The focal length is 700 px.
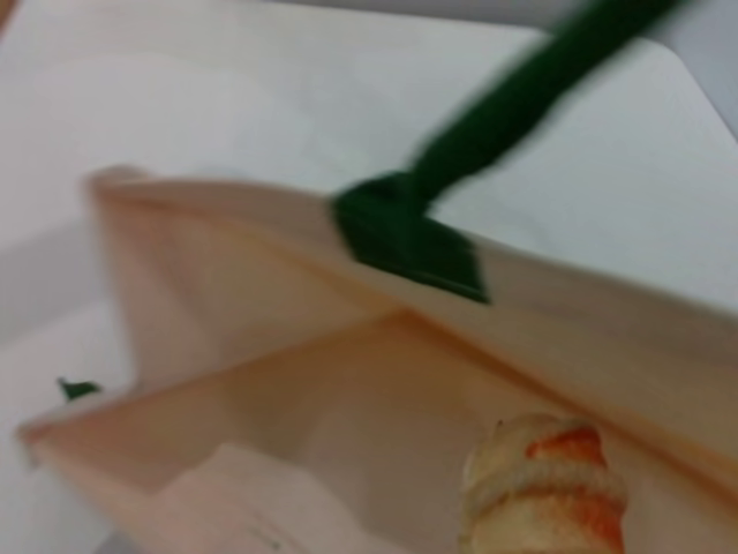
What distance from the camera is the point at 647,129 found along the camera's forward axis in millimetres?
556

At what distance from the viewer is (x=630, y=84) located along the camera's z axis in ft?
1.964

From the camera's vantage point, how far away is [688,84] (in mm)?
613
